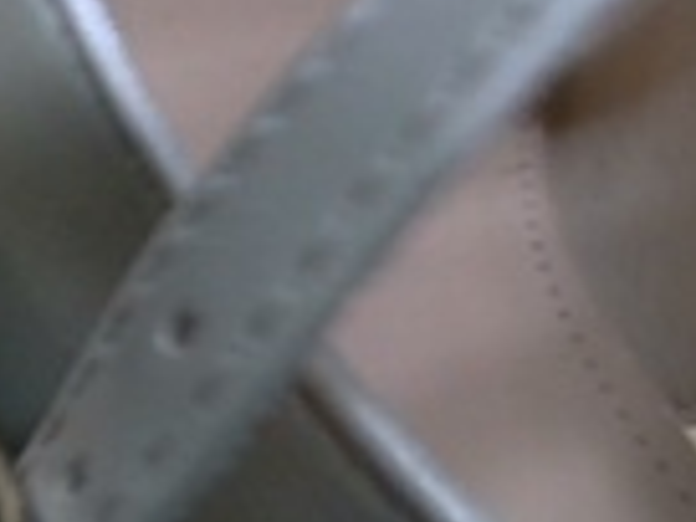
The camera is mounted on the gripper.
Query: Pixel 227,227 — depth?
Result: 0.060 m
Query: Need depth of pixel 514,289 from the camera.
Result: 0.108 m
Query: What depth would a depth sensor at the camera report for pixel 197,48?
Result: 0.100 m
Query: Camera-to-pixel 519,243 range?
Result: 0.109 m
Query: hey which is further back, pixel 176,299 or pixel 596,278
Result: pixel 596,278
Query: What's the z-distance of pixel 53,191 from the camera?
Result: 0.068 m
